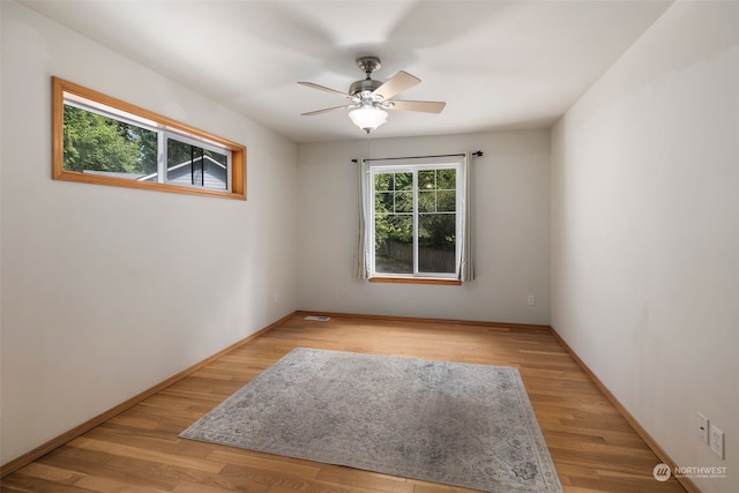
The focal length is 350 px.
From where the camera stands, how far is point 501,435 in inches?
84.5

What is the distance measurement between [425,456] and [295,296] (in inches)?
139

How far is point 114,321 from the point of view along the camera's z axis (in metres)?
2.41

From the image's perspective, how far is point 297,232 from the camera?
17.0ft

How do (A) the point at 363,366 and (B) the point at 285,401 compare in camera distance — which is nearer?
(B) the point at 285,401

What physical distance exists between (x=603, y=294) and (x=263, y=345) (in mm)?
3299

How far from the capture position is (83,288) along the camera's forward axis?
220 cm

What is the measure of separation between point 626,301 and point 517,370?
1.16 meters

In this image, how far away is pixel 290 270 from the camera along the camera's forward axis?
5.02m

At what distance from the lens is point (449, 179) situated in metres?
4.73

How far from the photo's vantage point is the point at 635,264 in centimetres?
224

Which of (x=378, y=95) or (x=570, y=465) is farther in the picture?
(x=378, y=95)

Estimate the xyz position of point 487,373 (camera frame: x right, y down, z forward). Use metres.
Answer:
(1.05, 1.13, 3.08)

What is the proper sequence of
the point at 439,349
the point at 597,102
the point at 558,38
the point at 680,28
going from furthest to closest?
the point at 439,349 > the point at 597,102 > the point at 558,38 > the point at 680,28

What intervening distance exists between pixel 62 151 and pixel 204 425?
6.27 ft

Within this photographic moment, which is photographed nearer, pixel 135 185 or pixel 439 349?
pixel 135 185

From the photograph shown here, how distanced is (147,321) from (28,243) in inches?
38.9

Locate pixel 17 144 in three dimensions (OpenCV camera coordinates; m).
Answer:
(-1.89, -0.55, 1.86)

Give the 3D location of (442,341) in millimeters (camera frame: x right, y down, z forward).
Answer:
(842, 1087, 3982)

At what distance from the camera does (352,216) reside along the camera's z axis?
498cm

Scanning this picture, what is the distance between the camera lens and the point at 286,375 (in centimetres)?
305

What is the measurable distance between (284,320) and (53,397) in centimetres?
285

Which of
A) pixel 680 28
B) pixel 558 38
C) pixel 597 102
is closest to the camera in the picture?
pixel 680 28
